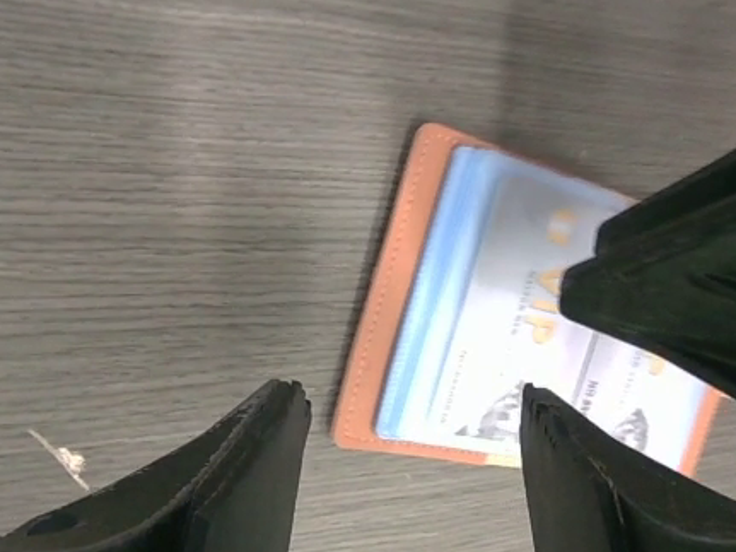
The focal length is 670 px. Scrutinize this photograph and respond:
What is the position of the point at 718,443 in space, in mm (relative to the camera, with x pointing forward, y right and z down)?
(268, 148, 71)

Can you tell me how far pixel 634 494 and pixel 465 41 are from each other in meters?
0.16

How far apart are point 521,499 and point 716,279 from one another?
0.432 feet

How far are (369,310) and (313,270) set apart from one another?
0.070ft

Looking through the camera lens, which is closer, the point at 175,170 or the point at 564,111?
the point at 175,170

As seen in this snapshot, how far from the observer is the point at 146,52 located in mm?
181

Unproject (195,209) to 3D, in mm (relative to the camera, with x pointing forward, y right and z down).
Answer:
(191, -47, -18)

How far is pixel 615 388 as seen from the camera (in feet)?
0.77

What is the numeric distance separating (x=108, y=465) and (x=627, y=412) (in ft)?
0.58

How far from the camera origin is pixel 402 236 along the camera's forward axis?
0.21 meters

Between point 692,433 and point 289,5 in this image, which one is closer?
point 289,5

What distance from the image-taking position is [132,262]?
0.616 ft

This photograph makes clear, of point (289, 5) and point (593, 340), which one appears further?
point (593, 340)

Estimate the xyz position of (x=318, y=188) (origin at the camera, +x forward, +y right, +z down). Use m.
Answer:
(0.200, -0.014, -0.025)

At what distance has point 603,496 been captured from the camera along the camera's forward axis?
0.08m

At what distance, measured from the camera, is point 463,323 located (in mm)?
212

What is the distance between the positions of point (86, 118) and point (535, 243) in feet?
0.44

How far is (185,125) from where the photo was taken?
0.19 m

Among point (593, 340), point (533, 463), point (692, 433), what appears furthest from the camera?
point (692, 433)

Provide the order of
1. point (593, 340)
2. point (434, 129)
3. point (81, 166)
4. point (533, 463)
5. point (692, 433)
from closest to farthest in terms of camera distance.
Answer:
point (533, 463) → point (81, 166) → point (434, 129) → point (593, 340) → point (692, 433)

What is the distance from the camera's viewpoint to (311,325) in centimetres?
20.6

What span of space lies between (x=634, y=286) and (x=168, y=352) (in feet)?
0.42

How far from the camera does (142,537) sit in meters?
0.07
